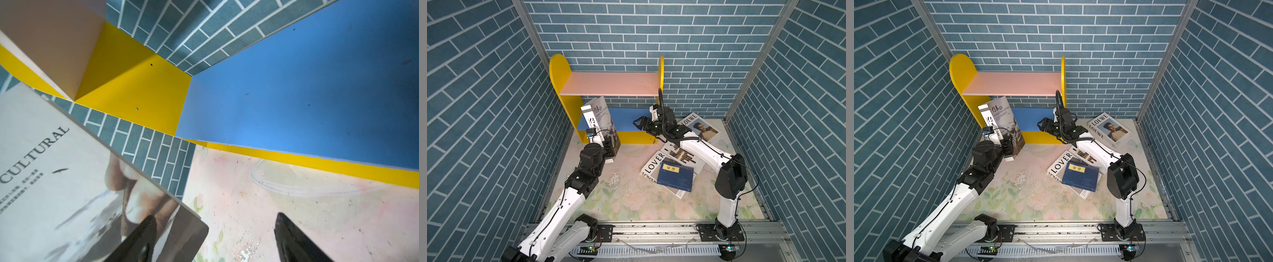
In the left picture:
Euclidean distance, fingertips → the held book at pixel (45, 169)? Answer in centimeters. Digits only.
16.0
